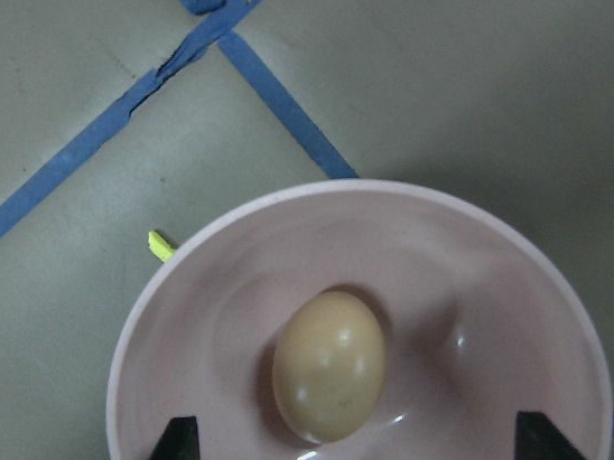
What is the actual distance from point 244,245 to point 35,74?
0.117m

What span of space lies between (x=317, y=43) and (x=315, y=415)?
0.144m

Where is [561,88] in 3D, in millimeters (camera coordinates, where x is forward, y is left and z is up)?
(204, -101, 56)

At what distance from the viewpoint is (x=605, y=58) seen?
20.2 cm

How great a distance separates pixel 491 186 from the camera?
0.692 ft

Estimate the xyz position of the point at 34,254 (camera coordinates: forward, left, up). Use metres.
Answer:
(0.224, 0.117, -0.011)

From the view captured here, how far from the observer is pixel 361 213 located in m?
0.179

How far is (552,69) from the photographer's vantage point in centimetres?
20.4

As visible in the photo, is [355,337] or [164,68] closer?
[355,337]

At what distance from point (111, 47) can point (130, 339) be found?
0.402 ft

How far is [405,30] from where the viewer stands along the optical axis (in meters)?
0.205

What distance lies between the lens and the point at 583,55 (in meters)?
0.202

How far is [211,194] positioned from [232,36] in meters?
0.064

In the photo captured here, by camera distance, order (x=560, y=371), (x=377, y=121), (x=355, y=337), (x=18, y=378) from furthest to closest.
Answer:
(x=18, y=378) → (x=377, y=121) → (x=355, y=337) → (x=560, y=371)

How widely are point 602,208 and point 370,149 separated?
98mm

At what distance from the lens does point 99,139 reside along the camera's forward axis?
21.6cm

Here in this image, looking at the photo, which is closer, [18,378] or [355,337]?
[355,337]

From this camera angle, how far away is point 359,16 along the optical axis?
8.06 inches

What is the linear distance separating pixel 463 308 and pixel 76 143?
0.170 m

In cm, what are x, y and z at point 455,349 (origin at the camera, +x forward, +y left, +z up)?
(20.6, -6.0, -4.8)

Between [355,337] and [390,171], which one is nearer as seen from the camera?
[355,337]

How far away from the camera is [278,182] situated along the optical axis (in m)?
0.215

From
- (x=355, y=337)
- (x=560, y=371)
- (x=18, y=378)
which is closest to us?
(x=560, y=371)
